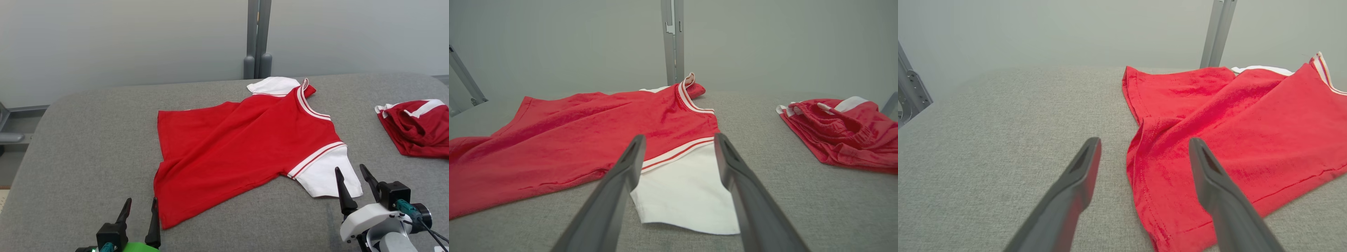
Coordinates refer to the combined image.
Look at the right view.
Question: How far does the camera sit from the spot at pixel (1171, 16)?
Answer: About 673 millimeters.

Question: what's the real distance the spot at pixel (1042, 103) to the spot at pixel (1072, 75)
Answer: Approximately 114 millimeters.

Question: Along the viewing direction, how far away is the spot at pixel (1067, 86)?
Answer: About 366 millimeters.

Question: What's the range from the camera to the spot at pixel (1344, 182)?
Answer: The spot at pixel (1344, 182) sits about 202 millimeters away.

Question: How much distance lies between the spot at pixel (1171, 16) and the spot at pixel (982, 39), point to point?
Answer: Roughly 590 millimeters in a straight line.

Question: Which sits further from the lens, the spot at pixel (906, 105) or the spot at pixel (1072, 75)?
Answer: The spot at pixel (906, 105) is more distant.

Question: The spot at pixel (1042, 103) or the spot at pixel (982, 39): which one is nearer the camera?
Answer: The spot at pixel (1042, 103) is nearer the lens.

